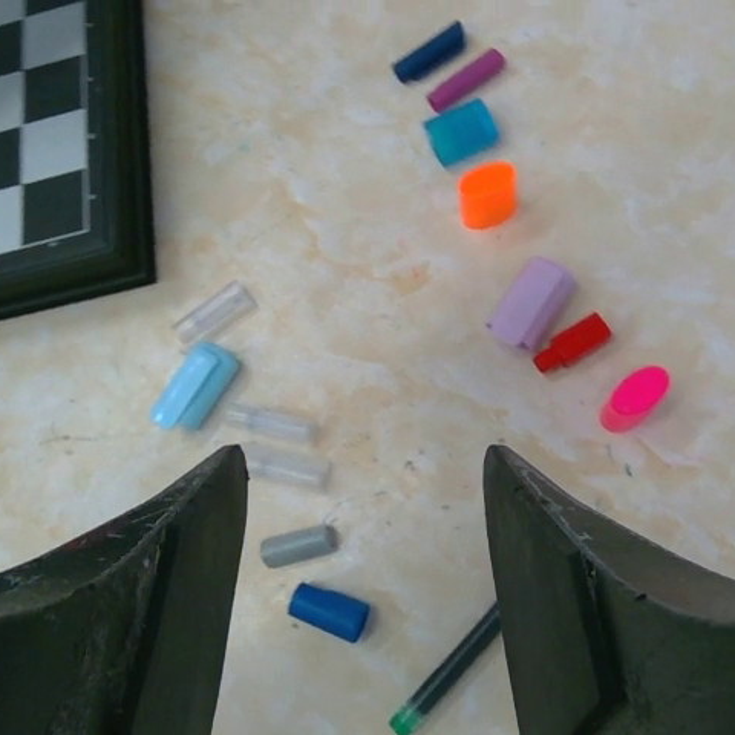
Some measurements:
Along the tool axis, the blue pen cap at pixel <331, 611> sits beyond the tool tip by 2.0 centimeters.
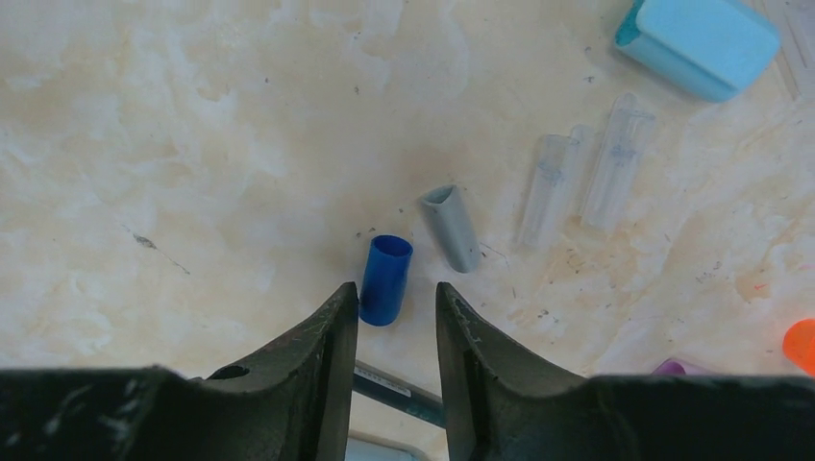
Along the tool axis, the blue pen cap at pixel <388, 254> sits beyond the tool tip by 0.9 centimeters.
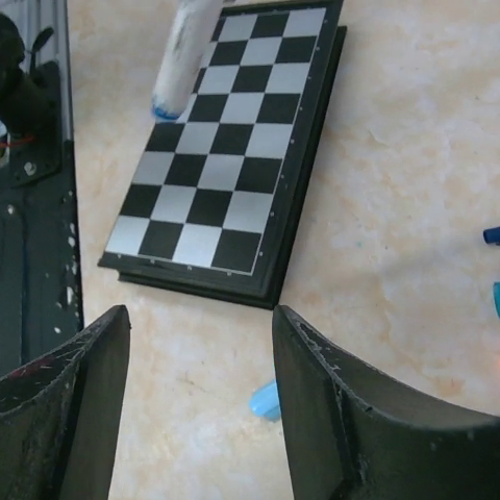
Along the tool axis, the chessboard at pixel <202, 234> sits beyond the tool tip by 17.5 centimeters.
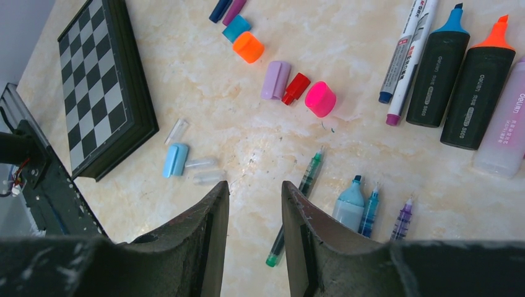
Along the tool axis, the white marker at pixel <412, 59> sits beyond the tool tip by 11.9 centimeters.
